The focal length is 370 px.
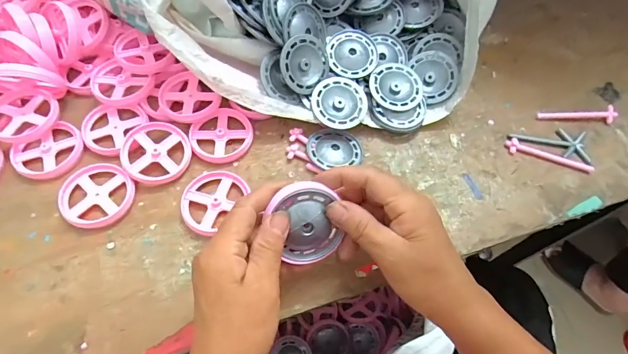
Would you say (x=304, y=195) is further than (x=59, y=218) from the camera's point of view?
No

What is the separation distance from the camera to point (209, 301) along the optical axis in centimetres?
22.0

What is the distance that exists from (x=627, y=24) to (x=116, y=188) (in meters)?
0.66

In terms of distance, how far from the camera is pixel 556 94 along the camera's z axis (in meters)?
0.43

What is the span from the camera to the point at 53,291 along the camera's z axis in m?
0.31

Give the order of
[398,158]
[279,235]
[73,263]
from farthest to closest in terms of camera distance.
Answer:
1. [398,158]
2. [73,263]
3. [279,235]

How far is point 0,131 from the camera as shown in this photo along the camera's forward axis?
36.7 cm

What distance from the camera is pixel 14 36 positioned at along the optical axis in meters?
0.37

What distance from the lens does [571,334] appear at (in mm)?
1063

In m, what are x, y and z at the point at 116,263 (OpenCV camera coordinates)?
(-0.172, 0.076, 0.323)

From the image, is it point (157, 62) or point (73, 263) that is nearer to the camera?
point (73, 263)

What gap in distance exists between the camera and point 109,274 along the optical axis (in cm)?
31.8

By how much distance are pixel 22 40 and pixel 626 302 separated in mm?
1363

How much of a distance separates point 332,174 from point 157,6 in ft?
0.75

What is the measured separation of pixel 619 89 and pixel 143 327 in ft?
1.85

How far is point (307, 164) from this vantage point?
372 mm

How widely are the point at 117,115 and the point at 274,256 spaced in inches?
10.48

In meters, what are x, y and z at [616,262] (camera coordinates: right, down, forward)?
(0.762, 0.214, 0.931)

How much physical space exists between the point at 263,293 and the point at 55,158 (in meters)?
0.28

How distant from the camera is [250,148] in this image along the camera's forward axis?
15.16 inches

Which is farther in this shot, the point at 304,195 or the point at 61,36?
the point at 61,36

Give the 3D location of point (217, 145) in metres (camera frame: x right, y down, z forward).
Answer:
(-0.098, -0.032, 0.376)

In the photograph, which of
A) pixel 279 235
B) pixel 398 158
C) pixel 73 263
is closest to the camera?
pixel 279 235
